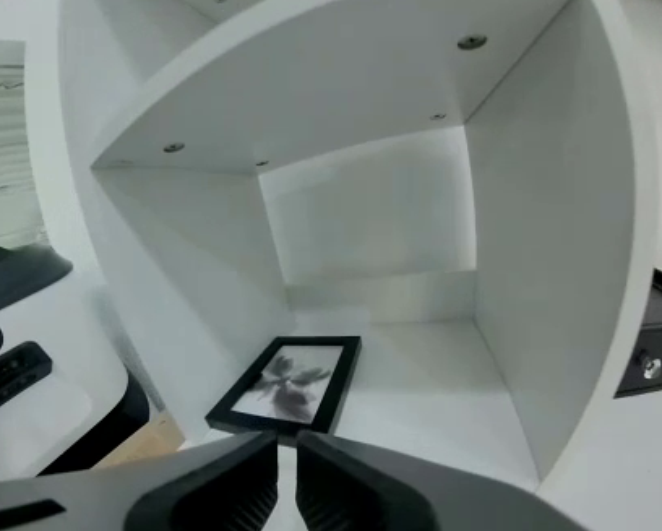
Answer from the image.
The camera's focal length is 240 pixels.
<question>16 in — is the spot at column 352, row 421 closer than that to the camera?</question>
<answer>Yep.</answer>
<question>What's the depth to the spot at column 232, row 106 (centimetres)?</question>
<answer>Roughly 12.3 cm.</answer>
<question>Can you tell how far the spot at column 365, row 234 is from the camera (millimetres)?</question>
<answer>329 mm from the camera.</answer>
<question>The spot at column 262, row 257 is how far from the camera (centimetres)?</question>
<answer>29.8 cm from the camera.</answer>
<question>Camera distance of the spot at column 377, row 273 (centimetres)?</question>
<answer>Roughly 33.4 cm.</answer>
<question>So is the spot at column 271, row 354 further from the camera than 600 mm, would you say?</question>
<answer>Nope.</answer>
